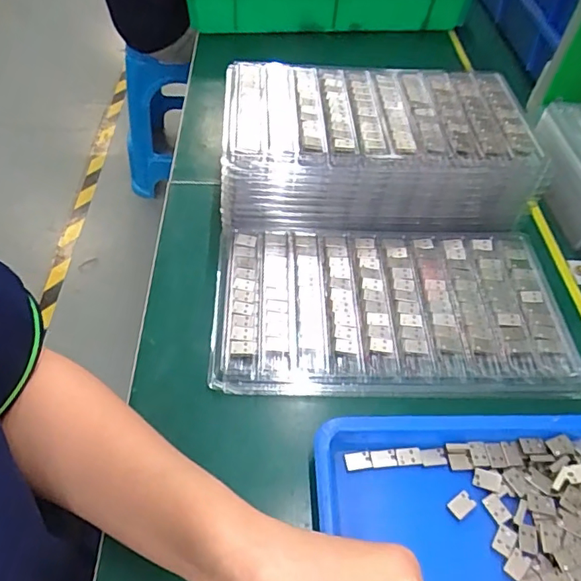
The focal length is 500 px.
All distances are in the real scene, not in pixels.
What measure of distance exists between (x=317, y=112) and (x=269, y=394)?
26.9 centimetres

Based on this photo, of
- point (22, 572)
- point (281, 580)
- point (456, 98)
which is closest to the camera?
point (281, 580)

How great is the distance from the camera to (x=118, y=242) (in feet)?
5.322

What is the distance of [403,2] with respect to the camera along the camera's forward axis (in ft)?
2.378

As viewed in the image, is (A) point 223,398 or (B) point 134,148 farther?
(B) point 134,148

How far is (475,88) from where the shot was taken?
512mm

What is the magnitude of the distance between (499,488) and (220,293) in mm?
265

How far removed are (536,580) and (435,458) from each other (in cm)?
9.1

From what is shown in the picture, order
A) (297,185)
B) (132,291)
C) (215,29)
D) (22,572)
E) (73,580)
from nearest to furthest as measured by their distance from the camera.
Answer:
(22,572), (73,580), (297,185), (215,29), (132,291)

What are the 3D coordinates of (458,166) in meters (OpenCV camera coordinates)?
(0.151, -0.111, 0.448)

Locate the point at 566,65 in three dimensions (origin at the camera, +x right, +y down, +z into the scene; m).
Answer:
(0.307, -0.250, 0.555)

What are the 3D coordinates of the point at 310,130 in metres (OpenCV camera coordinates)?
(0.019, -0.148, 0.461)

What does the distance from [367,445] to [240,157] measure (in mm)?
256

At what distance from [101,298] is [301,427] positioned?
117.5 cm

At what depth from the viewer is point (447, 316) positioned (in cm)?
42.6

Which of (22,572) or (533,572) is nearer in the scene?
(22,572)

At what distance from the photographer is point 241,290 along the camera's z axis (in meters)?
0.429

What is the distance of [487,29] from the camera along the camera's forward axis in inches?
31.17

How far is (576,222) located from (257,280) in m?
0.458

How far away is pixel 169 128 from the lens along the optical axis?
5.946ft

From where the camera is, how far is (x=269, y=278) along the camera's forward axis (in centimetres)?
43.9

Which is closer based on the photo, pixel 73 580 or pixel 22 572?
pixel 22 572

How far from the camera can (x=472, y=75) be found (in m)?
0.530
